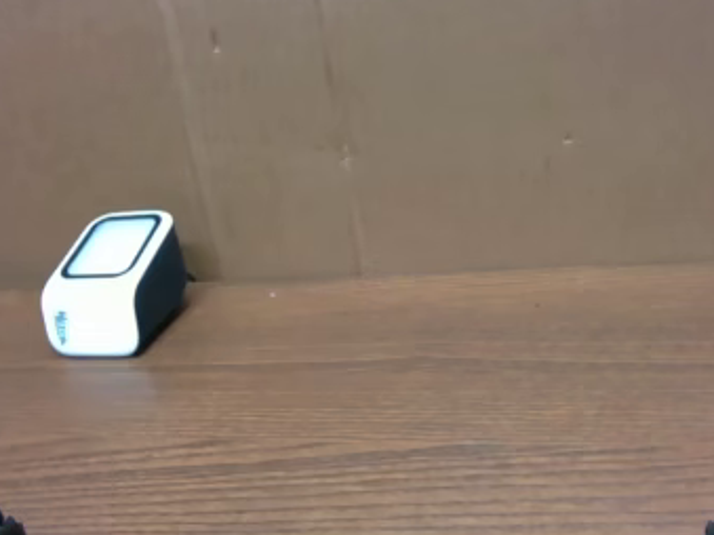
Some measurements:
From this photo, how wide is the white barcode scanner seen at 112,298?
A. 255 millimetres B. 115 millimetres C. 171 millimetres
B
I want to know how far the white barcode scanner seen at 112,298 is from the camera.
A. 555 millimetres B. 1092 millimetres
A
